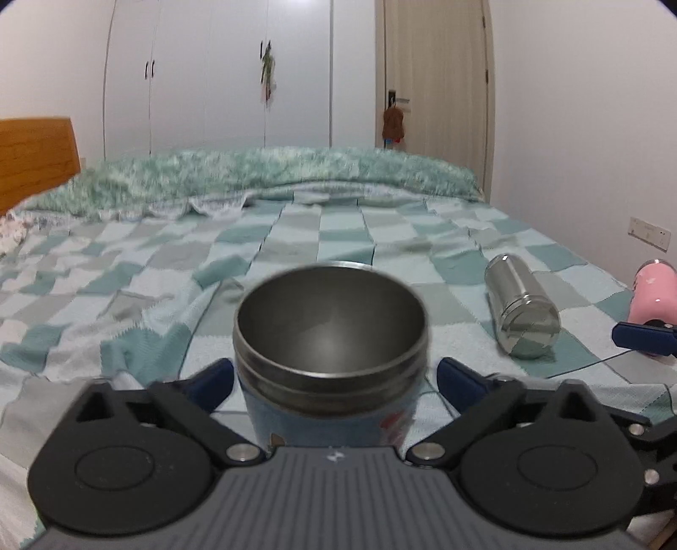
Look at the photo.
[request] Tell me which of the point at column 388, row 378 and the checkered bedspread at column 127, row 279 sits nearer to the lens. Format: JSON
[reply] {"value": "point at column 388, row 378"}
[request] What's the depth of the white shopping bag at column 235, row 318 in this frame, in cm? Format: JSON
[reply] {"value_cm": null}
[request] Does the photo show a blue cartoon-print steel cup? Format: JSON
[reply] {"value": true}
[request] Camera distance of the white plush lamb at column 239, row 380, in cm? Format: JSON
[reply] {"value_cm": null}
